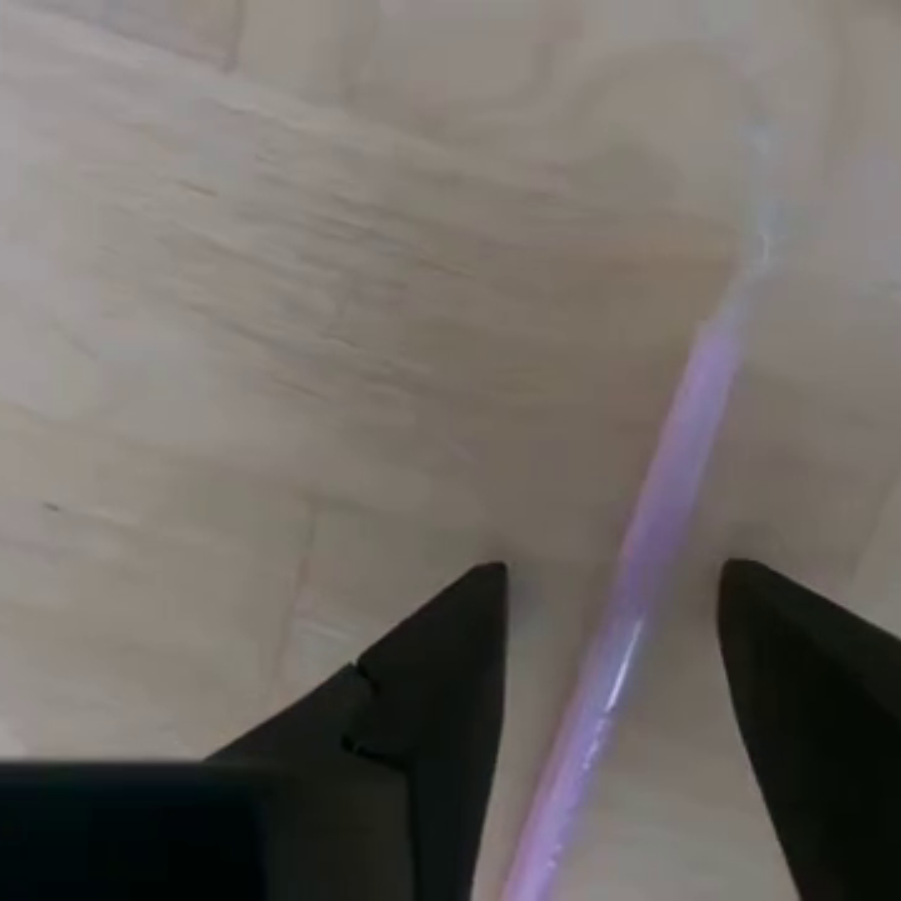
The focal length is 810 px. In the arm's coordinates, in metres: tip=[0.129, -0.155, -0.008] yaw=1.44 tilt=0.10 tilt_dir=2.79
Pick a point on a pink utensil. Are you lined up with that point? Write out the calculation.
Pink utensil: pixel (669, 514)
Going straight down, the gripper lands at: (608, 588)
Gap right in the image ~ 0.008 m
Gap up in the image ~ 0.010 m
Image right, in the arm's axes = (cos(yaw), sin(yaw)) = (cos(1.44), sin(1.44)) = (0.130, 0.991)
Image up, in the arm's axes = (-sin(yaw), cos(yaw)) = (-0.991, 0.130)
Move = gap right * image right + gap up * image up = 0.008 * (0.130, 0.991) + 0.010 * (-0.991, 0.130) = (-0.009, 0.009) m
New position = tip + move = (0.129, -0.155) + (-0.009, 0.009) = (0.120, -0.146) m
Length of the move = sqrt((-0.009)**2 + 0.009**2) = 0.013 m
Lined up (within 0.02 m)? 0.013 < 0.02, so yes
